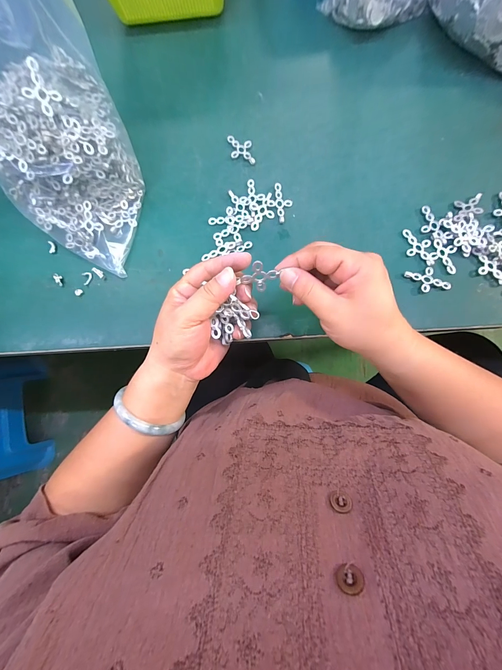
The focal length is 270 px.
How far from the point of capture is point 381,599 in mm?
124

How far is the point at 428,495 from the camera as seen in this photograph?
15.4 cm

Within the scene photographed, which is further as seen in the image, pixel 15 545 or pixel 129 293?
pixel 129 293

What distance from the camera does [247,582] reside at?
133 millimetres

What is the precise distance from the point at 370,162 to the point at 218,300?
273 mm

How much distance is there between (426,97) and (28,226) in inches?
20.24

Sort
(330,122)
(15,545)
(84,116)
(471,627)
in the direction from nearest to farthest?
(471,627) < (15,545) < (84,116) < (330,122)

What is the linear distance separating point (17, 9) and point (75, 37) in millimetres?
71

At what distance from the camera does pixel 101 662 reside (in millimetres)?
113

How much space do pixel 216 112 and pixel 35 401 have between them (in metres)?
1.083

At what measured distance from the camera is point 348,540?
5.78 inches

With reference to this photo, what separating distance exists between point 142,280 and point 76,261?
0.264 feet

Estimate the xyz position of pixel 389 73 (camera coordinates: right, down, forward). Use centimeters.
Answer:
(17.5, -33.2, 34.5)

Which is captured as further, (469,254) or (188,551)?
(469,254)

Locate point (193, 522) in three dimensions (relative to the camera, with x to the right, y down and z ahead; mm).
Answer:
(-33, 107, 155)

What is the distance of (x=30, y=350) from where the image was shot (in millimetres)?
310

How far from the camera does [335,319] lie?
206 mm

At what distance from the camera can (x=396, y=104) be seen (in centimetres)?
33.6

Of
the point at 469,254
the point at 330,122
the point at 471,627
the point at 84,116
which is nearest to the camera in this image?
the point at 471,627

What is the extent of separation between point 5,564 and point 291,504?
0.746 ft

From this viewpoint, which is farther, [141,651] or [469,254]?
[469,254]

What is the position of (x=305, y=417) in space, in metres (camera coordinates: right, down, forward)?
(0.047, 0.072, 0.237)

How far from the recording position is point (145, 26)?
380 millimetres
